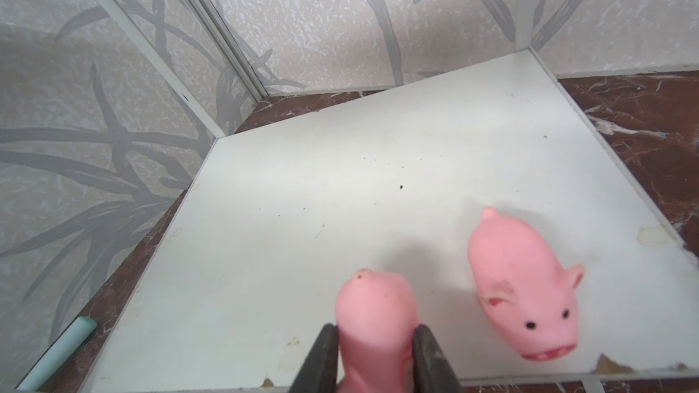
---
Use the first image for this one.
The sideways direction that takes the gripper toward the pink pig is right.
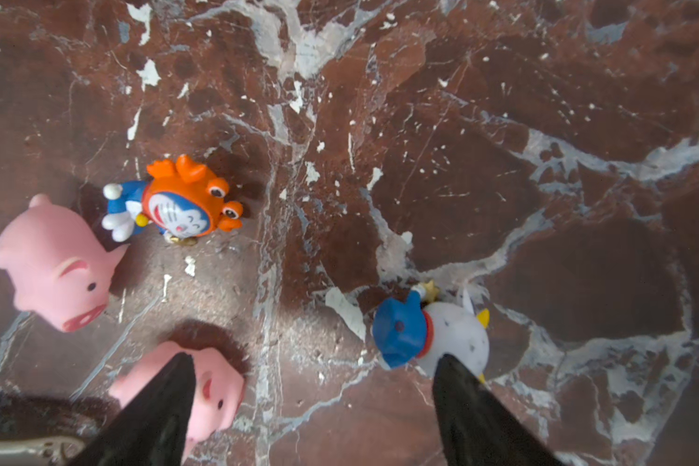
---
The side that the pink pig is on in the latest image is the left.
